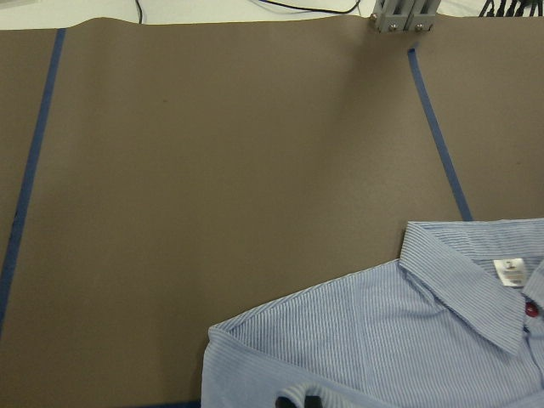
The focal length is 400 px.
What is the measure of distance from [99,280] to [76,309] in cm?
2.7

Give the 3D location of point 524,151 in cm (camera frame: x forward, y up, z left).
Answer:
(39.7, 5.5, -25.3)

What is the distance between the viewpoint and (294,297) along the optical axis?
31.8 cm

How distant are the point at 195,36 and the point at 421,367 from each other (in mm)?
404

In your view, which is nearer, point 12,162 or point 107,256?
point 107,256

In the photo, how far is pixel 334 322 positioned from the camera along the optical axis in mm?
311

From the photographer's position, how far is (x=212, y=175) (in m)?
0.369

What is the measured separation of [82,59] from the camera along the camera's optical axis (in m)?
0.429

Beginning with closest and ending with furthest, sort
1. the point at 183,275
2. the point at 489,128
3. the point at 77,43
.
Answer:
the point at 183,275 < the point at 489,128 < the point at 77,43

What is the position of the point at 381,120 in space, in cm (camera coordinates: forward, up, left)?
(40.7, 8.9, -11.2)

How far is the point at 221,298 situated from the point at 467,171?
26.2 centimetres

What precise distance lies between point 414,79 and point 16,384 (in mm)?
460

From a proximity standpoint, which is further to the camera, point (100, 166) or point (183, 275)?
point (100, 166)

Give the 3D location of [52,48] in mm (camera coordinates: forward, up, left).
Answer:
(436, 175, 244)

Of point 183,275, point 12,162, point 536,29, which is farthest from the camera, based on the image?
point 536,29

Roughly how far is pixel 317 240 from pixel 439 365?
0.440ft

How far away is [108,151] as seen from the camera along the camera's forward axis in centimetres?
37.7

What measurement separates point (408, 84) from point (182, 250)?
0.977ft

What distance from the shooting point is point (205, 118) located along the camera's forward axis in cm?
40.0

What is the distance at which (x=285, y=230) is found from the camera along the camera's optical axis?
1.136 ft

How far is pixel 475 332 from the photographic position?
1.022 ft

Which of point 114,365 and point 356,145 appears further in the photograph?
point 356,145

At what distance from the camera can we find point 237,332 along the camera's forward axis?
0.302 metres
